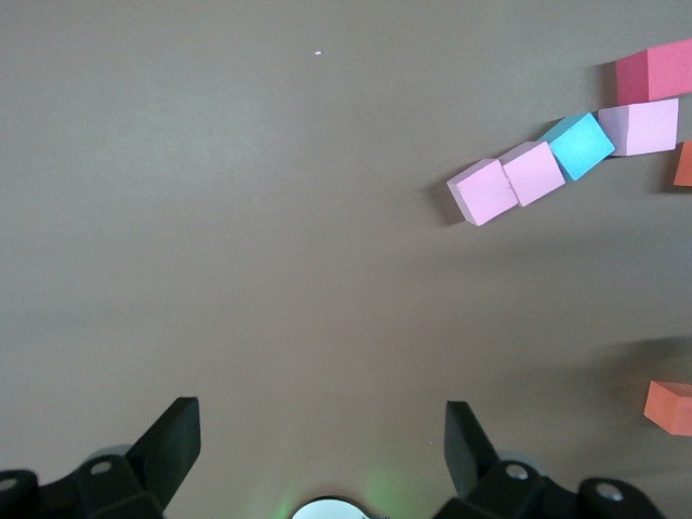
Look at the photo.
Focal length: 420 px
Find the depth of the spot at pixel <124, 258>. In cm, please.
61.4 centimeters.
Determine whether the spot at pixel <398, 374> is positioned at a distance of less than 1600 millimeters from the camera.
Yes.
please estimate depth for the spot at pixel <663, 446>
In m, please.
0.689 meters.
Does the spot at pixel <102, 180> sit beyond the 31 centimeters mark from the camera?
Yes.
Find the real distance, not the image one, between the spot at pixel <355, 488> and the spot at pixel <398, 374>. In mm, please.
226 millimeters.
